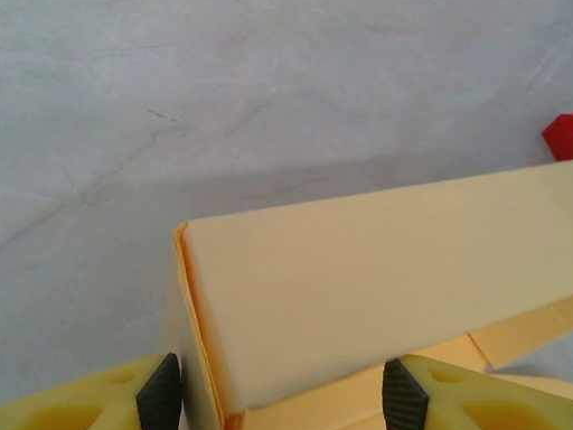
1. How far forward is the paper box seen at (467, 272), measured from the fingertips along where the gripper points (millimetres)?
20 millimetres.
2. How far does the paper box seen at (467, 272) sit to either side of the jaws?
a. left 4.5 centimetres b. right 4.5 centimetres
b
